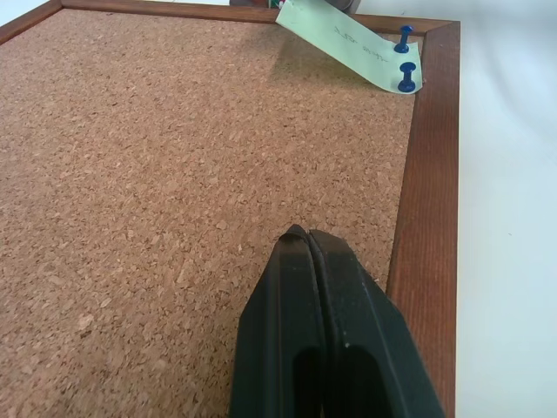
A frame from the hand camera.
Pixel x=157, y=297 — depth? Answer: 100 mm
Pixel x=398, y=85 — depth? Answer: 160 mm
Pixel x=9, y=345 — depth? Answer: 94 mm
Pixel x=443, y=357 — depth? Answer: 85 mm
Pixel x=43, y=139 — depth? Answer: 152 mm
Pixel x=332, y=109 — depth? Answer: 153 mm
